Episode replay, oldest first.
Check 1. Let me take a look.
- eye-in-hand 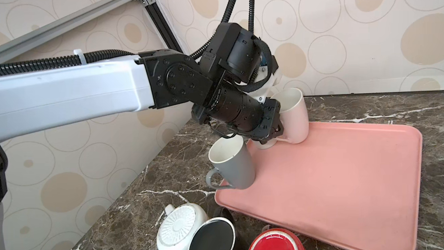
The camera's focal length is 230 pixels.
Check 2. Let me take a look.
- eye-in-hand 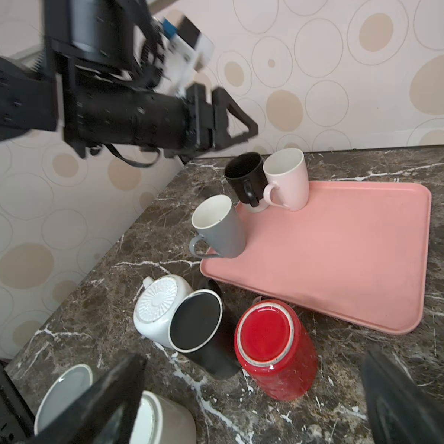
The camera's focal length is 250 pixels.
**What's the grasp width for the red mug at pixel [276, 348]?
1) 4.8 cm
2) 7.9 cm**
2) 7.9 cm

